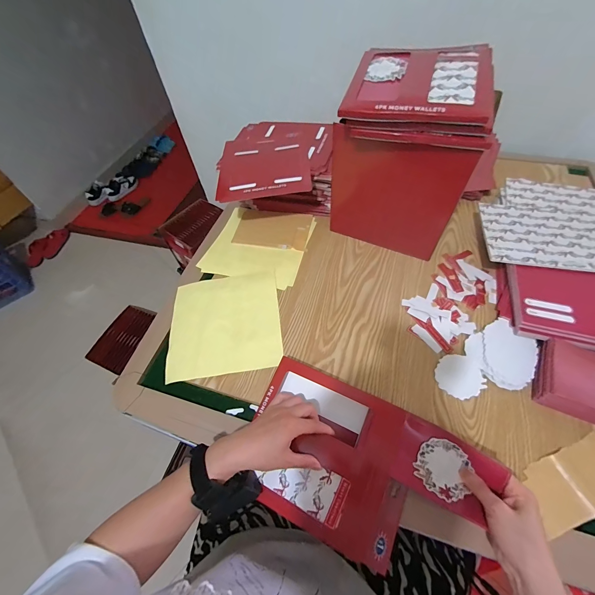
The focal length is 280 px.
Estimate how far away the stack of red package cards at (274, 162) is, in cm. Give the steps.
Endpoints: (217, 168), (331, 168)
Physical size ≈ 28.5 cm
Size in the image = 331 - 217 = 114 px
Distance = focal length · physical size / size in the image = 280 · 28.5 / 114 = 70.0 cm
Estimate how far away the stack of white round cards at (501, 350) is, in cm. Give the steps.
Endpoints: (466, 338), (531, 382)
Physical size ≈ 12.8 cm
Size in the image = √((531 - 466)² + (382 - 338)²) = 78 px
Distance = focal length · physical size / size in the image = 280 · 12.8 / 78 = 45.9 cm
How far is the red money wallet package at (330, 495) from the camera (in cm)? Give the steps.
Endpoints: (255, 416), (406, 491)
Physical size ≈ 23.5 cm
Size in the image = √((406 - 255)² + (491 - 416)²) = 169 px
Distance = focal length · physical size / size in the image = 280 · 23.5 / 169 = 38.9 cm
